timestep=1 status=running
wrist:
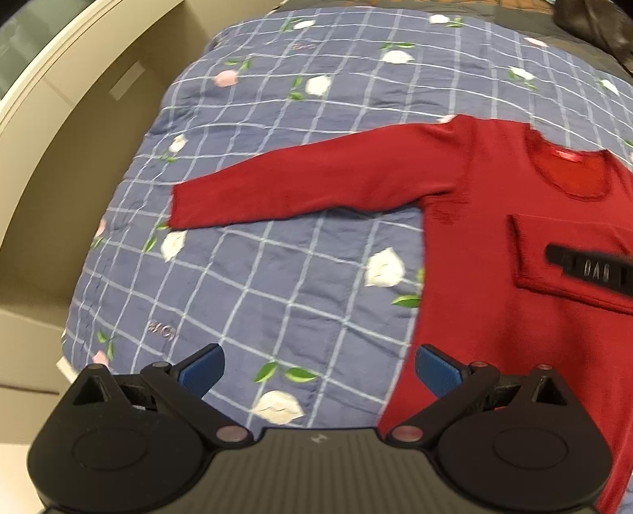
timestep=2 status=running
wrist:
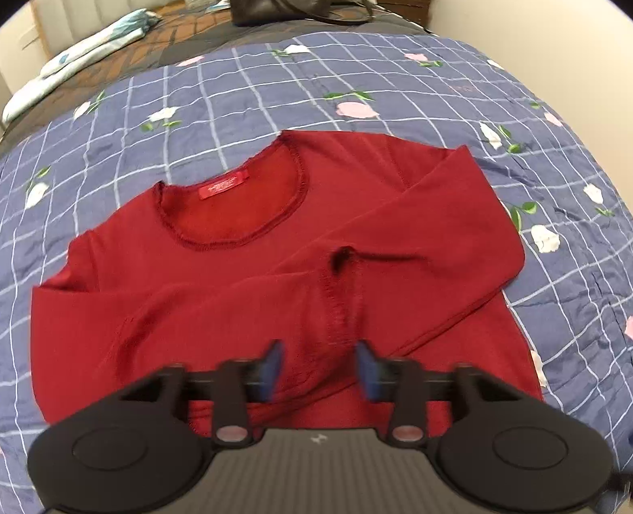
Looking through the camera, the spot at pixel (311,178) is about 29.8cm away.
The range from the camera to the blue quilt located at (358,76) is 42.5cm.
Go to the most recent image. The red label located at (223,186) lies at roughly 29.4cm from the camera.
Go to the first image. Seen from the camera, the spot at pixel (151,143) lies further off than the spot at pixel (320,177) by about 16.9cm.
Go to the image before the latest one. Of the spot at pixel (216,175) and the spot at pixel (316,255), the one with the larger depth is the spot at pixel (216,175).
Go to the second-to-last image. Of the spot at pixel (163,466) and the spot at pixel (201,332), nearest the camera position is the spot at pixel (163,466).
